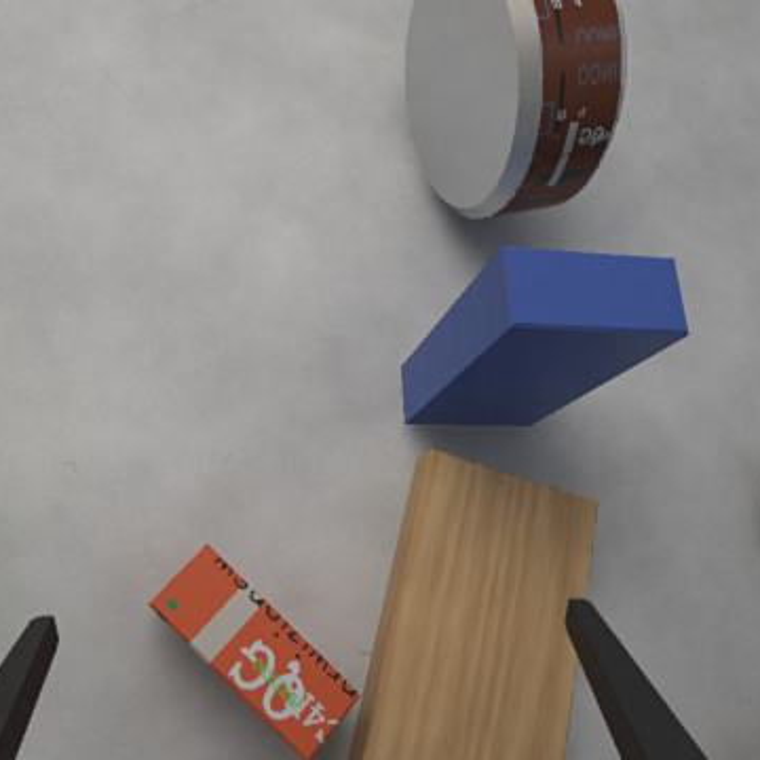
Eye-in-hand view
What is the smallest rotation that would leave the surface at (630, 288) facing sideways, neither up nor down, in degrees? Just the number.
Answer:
90
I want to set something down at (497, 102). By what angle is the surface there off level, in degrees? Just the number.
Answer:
90
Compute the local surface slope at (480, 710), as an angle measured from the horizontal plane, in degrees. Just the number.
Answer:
0
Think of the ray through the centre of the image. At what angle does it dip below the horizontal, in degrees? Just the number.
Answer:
67
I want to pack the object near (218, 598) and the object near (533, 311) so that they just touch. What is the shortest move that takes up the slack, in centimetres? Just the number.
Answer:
7.4
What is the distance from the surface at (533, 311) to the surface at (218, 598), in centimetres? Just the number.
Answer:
10.2
